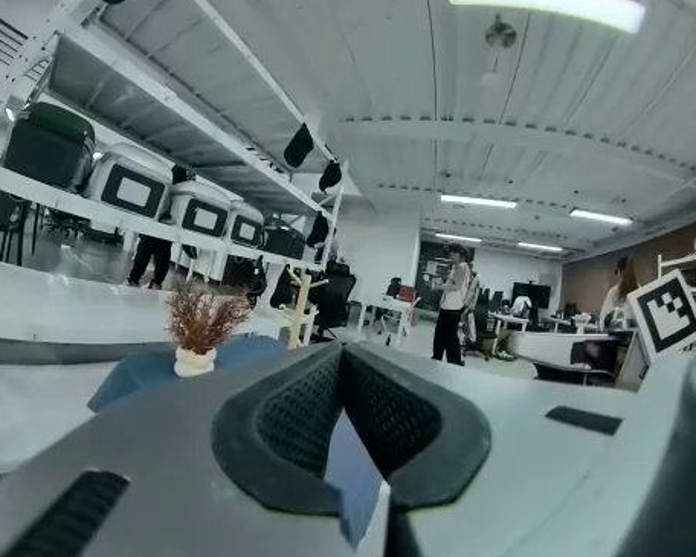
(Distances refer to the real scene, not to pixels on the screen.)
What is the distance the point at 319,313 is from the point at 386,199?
2990 millimetres

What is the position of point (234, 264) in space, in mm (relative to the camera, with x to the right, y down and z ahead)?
(-1887, -182, 3592)

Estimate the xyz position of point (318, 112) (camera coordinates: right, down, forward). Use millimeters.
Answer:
(-319, -1802, 2080)

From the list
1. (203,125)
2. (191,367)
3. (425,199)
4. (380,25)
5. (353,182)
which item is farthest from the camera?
(425,199)

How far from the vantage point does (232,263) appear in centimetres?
359.2

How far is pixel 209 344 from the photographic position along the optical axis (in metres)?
0.54

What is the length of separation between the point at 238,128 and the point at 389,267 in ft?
12.73

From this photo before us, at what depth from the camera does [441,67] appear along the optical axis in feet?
4.55

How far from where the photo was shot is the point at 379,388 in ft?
0.29

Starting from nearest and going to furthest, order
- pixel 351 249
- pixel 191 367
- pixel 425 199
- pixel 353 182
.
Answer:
1. pixel 191 367
2. pixel 353 182
3. pixel 425 199
4. pixel 351 249

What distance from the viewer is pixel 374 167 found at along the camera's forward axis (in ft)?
11.47

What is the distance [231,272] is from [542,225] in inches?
252.16

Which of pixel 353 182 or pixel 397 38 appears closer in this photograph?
pixel 397 38

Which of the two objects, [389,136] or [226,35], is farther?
[389,136]

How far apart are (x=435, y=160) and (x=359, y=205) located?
221.7cm

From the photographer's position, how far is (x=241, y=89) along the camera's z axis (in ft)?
2.93

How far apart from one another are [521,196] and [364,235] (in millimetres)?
3118

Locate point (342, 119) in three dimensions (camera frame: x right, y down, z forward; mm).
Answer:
(-54, -1991, 2462)

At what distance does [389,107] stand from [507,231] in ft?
14.43

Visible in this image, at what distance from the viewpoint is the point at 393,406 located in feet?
0.27

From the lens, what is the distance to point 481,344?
3.95 m

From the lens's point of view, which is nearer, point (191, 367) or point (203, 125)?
point (191, 367)

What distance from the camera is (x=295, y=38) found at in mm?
1287
